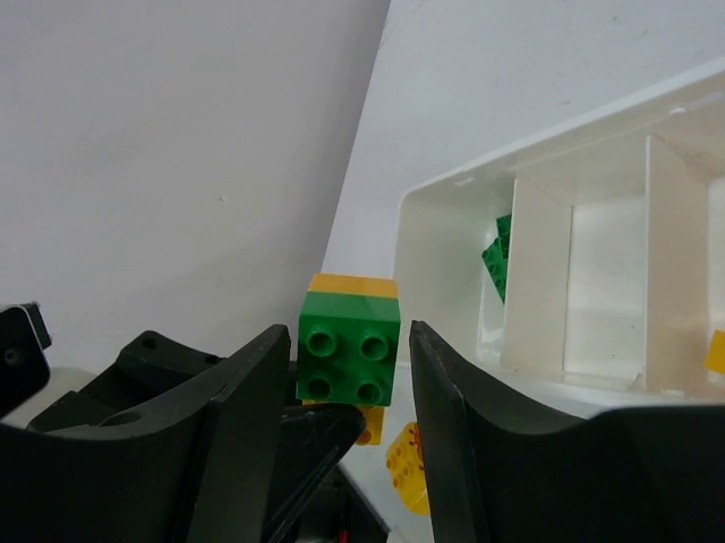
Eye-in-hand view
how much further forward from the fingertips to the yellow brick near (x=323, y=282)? 2.3 cm
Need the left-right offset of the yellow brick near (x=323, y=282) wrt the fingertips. left 1.0 cm
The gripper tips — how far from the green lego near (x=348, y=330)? 0.9 cm
